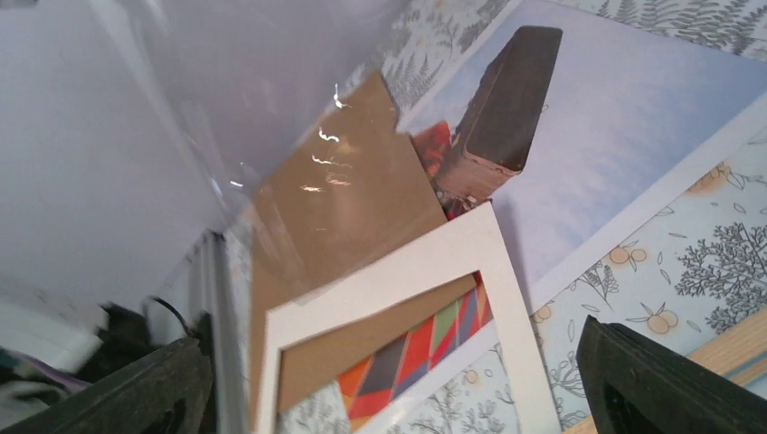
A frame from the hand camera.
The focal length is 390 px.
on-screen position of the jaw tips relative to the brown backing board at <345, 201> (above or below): below
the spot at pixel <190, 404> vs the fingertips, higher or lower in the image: lower
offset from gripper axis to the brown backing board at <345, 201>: left: 63 millimetres / down: 116 millimetres
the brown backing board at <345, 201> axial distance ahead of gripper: 379 millimetres
